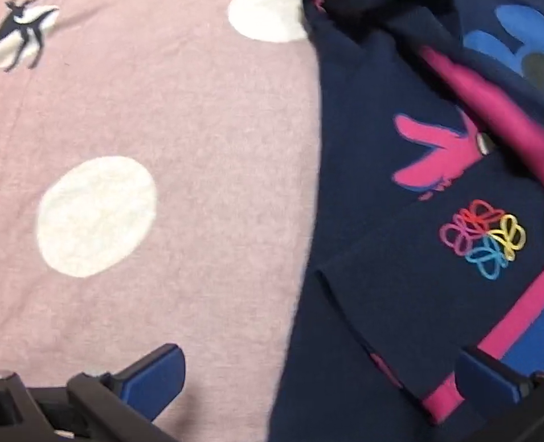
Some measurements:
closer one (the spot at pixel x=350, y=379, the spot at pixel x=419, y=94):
The spot at pixel x=350, y=379
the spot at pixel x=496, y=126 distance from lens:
24.0 centimeters
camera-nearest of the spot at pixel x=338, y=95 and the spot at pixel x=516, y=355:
The spot at pixel x=516, y=355
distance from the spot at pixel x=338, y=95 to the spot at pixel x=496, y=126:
10.5 centimeters
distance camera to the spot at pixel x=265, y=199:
23.6 centimeters
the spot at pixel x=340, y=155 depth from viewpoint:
24.2 centimeters
